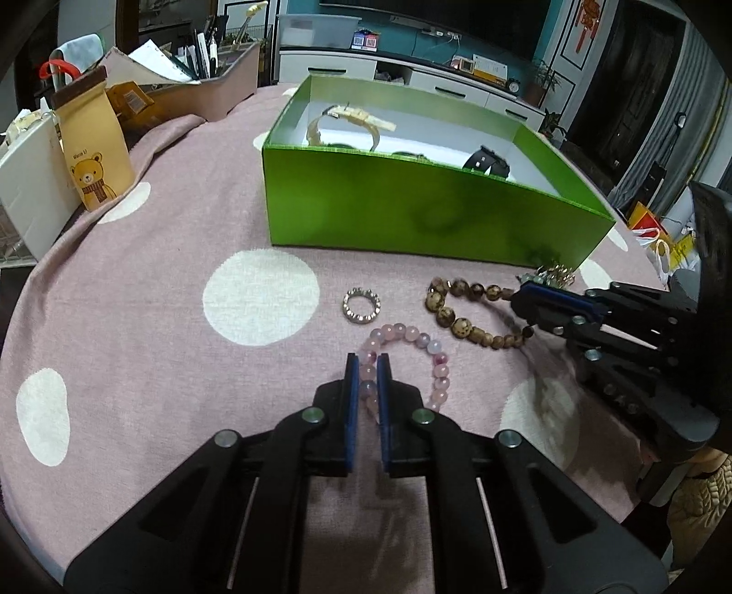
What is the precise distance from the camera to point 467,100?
156.2 cm

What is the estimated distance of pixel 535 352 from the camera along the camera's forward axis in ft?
0.54

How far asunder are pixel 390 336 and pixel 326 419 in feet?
0.28

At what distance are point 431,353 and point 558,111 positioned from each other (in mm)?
2971

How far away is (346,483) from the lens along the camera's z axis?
0.11 meters

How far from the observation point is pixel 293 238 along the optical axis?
6.92 inches

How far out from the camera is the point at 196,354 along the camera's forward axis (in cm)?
12.8

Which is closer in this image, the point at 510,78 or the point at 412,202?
the point at 412,202

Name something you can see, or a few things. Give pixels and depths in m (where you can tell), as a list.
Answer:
- white container (28, 182)
- pink bead bracelet (398, 329)
- small silver ring (361, 306)
- cream watch (348, 124)
- open green box (412, 214): 0.164 m
- bear (95, 161)

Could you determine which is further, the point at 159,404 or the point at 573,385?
the point at 573,385

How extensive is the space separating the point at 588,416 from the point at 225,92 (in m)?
0.53

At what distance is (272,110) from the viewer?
0.33 metres

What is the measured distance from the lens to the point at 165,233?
6.74 inches

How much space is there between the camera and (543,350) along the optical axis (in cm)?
16.7

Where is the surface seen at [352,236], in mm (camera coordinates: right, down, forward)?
(-8, -34, 178)

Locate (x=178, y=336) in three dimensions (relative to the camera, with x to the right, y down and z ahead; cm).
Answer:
(-10.5, 2.6, 13.1)

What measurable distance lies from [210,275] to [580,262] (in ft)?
1.00

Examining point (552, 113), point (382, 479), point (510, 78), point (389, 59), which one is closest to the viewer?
point (382, 479)
